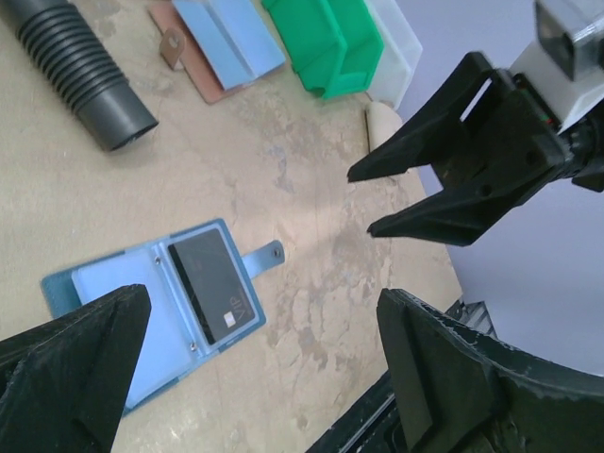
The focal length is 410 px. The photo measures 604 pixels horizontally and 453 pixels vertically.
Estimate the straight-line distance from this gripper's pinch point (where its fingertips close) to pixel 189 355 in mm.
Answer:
181

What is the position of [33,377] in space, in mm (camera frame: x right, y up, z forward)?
(-52, -29, 76)

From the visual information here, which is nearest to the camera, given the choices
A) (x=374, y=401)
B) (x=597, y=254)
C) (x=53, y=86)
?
(x=53, y=86)

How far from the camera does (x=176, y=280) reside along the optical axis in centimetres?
31.1

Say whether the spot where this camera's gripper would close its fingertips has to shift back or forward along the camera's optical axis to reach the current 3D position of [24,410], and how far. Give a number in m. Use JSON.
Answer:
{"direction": "back", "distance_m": 0.075}

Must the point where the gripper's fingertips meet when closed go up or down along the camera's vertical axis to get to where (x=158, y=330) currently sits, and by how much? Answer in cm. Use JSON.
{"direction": "down", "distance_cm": 5.0}

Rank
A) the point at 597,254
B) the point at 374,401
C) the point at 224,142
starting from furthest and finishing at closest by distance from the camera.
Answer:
1. the point at 597,254
2. the point at 374,401
3. the point at 224,142

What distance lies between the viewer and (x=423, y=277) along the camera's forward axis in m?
0.628

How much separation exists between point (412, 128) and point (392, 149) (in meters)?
0.021

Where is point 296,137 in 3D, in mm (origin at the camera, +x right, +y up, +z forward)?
(-7, 108, 496)

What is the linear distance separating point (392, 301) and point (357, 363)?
1.152ft

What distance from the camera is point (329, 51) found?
1.625ft

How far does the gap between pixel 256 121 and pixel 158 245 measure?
200 mm

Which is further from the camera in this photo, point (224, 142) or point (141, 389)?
point (224, 142)

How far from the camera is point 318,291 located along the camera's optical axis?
443 millimetres

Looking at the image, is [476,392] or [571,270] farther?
[571,270]

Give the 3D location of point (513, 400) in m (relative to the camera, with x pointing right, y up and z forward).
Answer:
(0.033, -0.027, 0.065)

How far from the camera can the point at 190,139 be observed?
1.223 ft

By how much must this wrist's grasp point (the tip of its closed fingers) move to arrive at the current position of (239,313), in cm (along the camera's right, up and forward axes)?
(-3.9, -4.9, 19.7)

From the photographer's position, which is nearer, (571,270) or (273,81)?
(273,81)

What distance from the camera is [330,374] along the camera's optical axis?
1.379ft

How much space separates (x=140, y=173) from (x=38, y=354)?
0.874 feet

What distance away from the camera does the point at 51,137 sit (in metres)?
0.280

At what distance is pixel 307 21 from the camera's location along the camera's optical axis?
0.499m

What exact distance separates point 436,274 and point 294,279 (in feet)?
1.086

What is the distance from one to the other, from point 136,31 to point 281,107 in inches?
7.22

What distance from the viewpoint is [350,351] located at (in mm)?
453
